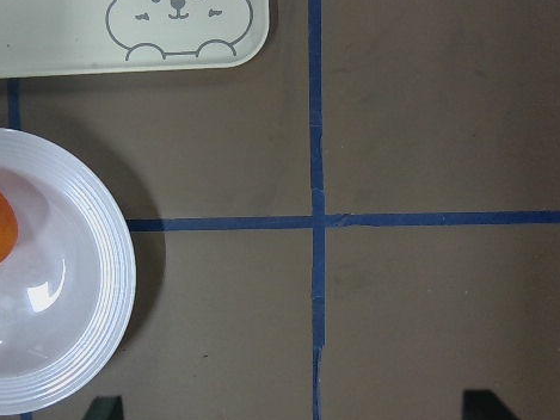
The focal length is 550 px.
### Tell me the distance between the surface at (x=112, y=315) and the surface at (x=41, y=12). In mm, please.
245 mm

### How far is the surface at (x=251, y=32) from me, looking through this camera? In mm, please.
430 mm

### What's the depth of the surface at (x=202, y=376) in this frame? In mm, please.
455 mm

### Give the depth of the surface at (x=112, y=315) relative to the camera. In mm, please.
424 mm

### Looking at this photo, what's the depth of the surface at (x=68, y=259)? In mm, please.
437 mm

### How far away from the viewer does the surface at (x=214, y=301) sit? In mm, please.
450 mm

